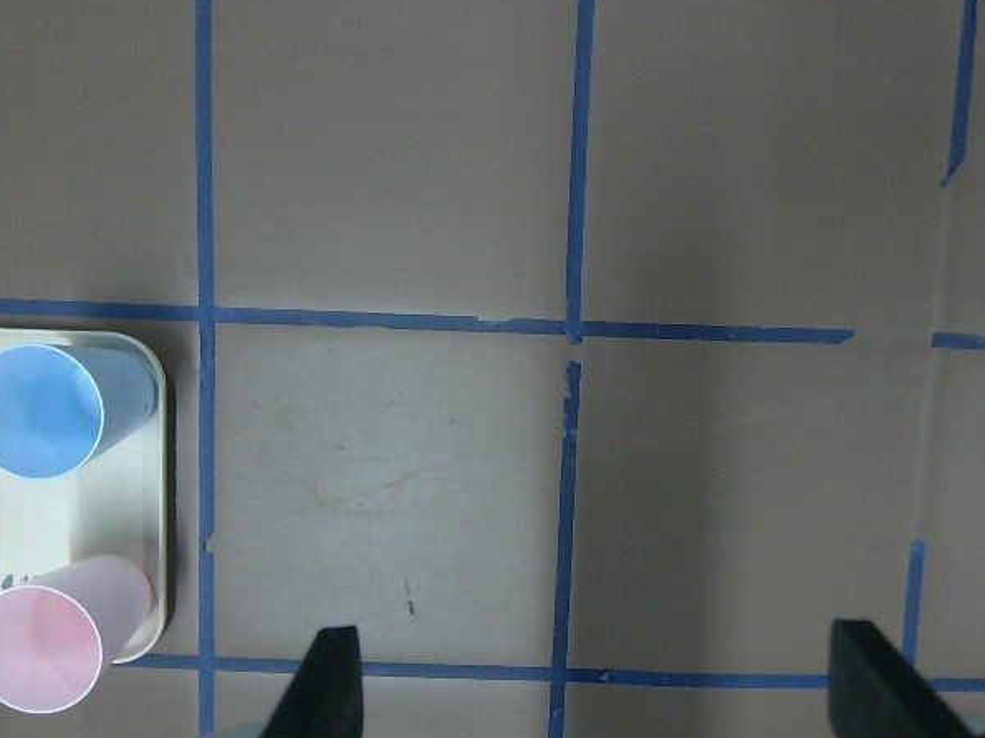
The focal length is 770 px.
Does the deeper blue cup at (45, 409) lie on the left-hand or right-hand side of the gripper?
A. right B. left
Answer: B. left
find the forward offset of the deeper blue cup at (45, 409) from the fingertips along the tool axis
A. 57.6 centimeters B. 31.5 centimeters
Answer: B. 31.5 centimeters
